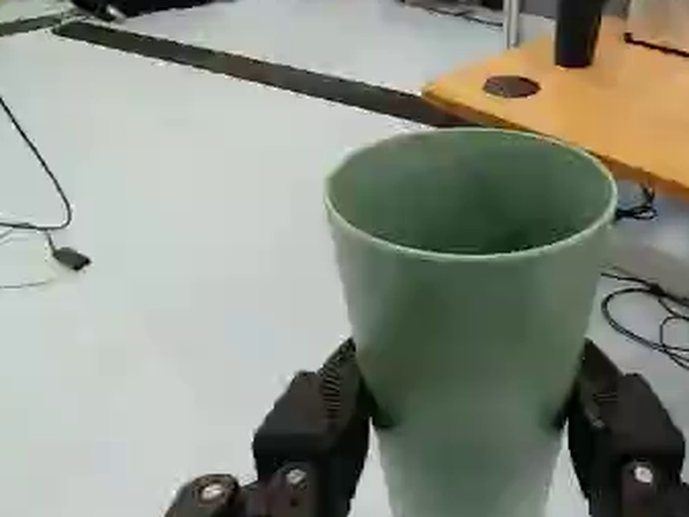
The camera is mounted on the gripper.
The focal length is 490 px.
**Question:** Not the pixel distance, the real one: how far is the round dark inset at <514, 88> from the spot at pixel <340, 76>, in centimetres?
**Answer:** approx 218.5 centimetres

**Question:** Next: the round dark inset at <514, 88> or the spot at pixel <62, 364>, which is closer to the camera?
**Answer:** Should be the round dark inset at <514, 88>.

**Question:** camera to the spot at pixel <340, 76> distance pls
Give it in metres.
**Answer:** Estimated at 2.787 metres.

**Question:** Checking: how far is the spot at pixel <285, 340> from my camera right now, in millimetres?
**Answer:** Roughly 1338 millimetres from the viewpoint.

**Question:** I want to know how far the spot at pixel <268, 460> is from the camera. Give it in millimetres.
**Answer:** Around 133 millimetres.

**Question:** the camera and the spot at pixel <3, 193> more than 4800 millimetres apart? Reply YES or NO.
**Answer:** NO.

